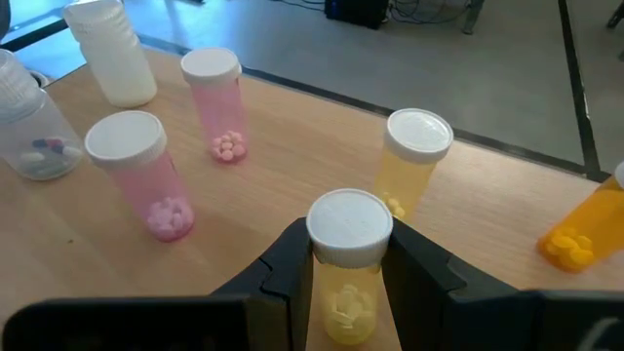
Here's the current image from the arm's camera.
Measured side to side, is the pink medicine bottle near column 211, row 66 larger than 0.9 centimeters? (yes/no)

yes

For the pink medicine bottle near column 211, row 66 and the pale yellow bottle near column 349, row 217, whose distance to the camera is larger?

pink medicine bottle

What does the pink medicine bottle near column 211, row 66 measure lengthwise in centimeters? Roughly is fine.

6

